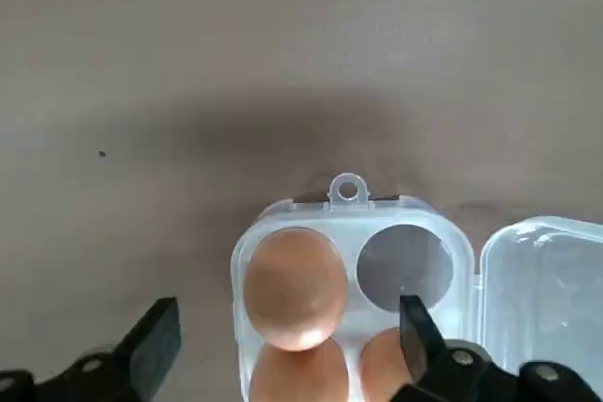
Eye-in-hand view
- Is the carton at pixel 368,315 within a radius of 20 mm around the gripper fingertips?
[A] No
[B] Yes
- A
